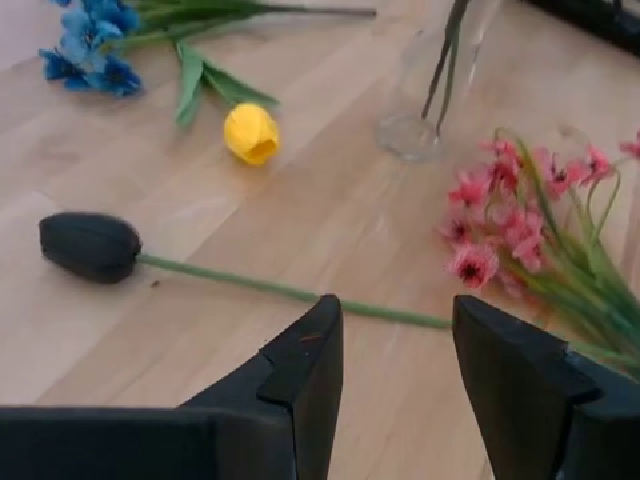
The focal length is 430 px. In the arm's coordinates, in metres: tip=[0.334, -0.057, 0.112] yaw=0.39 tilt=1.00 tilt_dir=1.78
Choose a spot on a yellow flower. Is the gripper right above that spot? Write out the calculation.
Yellow flower: pixel (252, 142)
Going straight down, the gripper lands at: (306, 431)
Error right in the image: about -0.049 m
Error up in the image: about 0.153 m
Image right, in the arm's axes = (cos(yaw), sin(yaw)) = (cos(0.39), sin(0.39)) = (0.925, 0.380)
Image up, in the arm's axes = (-sin(yaw), cos(yaw)) = (-0.380, 0.925)
Move = error right * image right + error up * image up = -0.049 * (0.925, 0.380) + 0.153 * (-0.380, 0.925) = (-0.103, 0.123) m
Goal = tip + move = (0.334, -0.057) + (-0.103, 0.123) = (0.231, 0.066) m
Distance to move = sqrt((-0.103)^2 + 0.123^2) = 0.160 m
Lined up (within 0.02 m)? 0.160 >= 0.02, so no
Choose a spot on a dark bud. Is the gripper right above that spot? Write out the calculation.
Dark bud: pixel (90, 240)
Going straight down, the gripper lands at: (306, 431)
Error right in the image: about -0.114 m
Error up in the image: about 0.072 m
Image right, in the arm's axes = (cos(yaw), sin(yaw)) = (cos(0.39), sin(0.39)) = (0.925, 0.380)
Image up, in the arm's axes = (-sin(yaw), cos(yaw)) = (-0.380, 0.925)
Move = error right * image right + error up * image up = -0.114 * (0.925, 0.380) + 0.072 * (-0.380, 0.925) = (-0.133, 0.023) m
Goal = tip + move = (0.334, -0.057) + (-0.133, 0.023) = (0.201, -0.034) m
Distance to move = sqrt((-0.133)^2 + 0.023^2) = 0.135 m
Lined up (within 0.02 m)? 0.135 >= 0.02, so no
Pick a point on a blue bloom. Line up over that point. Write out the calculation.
Blue bloom: pixel (116, 80)
Going straight down, the gripper lands at: (306, 431)
Error right in the image: about -0.147 m
Error up in the image: about 0.212 m
Image right, in the arm's axes = (cos(yaw), sin(yaw)) = (cos(0.39), sin(0.39)) = (0.925, 0.380)
Image up, in the arm's axes = (-sin(yaw), cos(yaw)) = (-0.380, 0.925)
Move = error right * image right + error up * image up = -0.147 * (0.925, 0.380) + 0.212 * (-0.380, 0.925) = (-0.217, 0.140) m
Goal = tip + move = (0.334, -0.057) + (-0.217, 0.140) = (0.117, 0.083) m
Distance to move = sqrt((-0.217)^2 + 0.140^2) = 0.258 m
Lined up already (within 0.02 m)? 0.258 >= 0.02, so no
